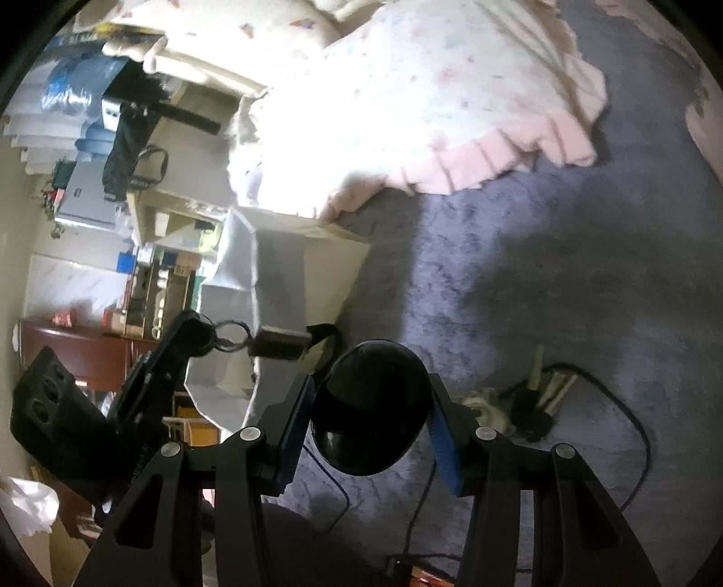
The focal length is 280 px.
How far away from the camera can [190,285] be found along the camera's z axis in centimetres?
212.5

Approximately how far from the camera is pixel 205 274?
2103 millimetres

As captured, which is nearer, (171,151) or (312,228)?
(312,228)

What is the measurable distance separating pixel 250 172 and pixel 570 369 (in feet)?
2.38

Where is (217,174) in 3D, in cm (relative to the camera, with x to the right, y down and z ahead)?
(-43.7, -39.0, 65.4)

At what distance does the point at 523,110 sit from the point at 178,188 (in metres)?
0.79

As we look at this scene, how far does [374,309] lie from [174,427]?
1.99 metres

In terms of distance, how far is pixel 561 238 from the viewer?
193 millimetres

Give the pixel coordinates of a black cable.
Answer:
[642,432]

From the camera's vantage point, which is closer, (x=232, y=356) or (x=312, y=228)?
(x=312, y=228)

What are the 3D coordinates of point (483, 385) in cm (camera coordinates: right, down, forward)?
(10.4, 6.9, 23.1)

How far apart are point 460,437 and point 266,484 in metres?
0.06

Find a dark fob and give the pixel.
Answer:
(278, 343)

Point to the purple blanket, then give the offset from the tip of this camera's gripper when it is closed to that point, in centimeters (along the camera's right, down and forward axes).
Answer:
(520, 280), offset (13.3, -6.2, 9.0)

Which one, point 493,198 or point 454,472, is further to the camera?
point 493,198

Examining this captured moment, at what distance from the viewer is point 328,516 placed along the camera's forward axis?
0.35 metres

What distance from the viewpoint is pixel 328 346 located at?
0.37m

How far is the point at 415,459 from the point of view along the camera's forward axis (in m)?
0.26

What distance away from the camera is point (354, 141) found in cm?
34.2

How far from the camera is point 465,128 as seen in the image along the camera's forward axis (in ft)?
0.73
